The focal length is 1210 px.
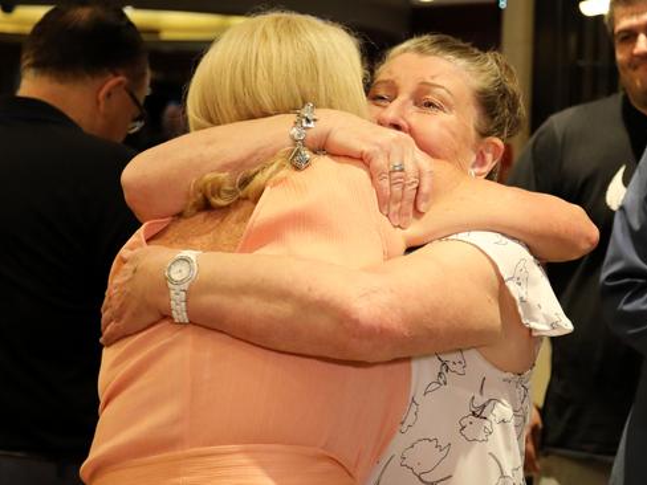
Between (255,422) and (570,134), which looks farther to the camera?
(570,134)

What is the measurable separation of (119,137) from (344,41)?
168 cm

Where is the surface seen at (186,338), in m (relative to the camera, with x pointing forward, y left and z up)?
(1.71, 0.19, -0.13)

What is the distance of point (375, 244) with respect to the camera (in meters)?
1.72

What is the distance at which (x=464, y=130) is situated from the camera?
2.13 m

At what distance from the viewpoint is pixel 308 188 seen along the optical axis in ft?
5.64

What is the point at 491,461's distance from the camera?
6.04 feet

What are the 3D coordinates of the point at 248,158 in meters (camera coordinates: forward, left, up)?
(1.80, 0.11, 0.12)

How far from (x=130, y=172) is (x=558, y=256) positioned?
2.31 ft

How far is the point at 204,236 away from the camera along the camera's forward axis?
1815mm

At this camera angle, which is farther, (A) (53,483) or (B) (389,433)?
(A) (53,483)

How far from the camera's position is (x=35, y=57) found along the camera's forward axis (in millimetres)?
3283

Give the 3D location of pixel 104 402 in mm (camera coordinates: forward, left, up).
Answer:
(1797, 323, -235)

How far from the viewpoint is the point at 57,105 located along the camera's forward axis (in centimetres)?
324

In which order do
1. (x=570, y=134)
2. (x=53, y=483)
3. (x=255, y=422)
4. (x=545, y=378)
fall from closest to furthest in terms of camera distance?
(x=255, y=422) → (x=53, y=483) → (x=570, y=134) → (x=545, y=378)

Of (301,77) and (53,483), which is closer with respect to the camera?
(301,77)

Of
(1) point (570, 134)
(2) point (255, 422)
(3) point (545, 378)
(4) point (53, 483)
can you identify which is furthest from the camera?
(3) point (545, 378)

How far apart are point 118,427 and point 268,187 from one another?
1.32 ft

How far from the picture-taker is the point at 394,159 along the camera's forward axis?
5.90 ft

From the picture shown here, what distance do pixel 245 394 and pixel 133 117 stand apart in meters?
1.91

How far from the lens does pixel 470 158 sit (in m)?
2.17

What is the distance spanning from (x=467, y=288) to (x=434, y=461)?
281 millimetres

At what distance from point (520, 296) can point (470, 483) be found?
11.5 inches
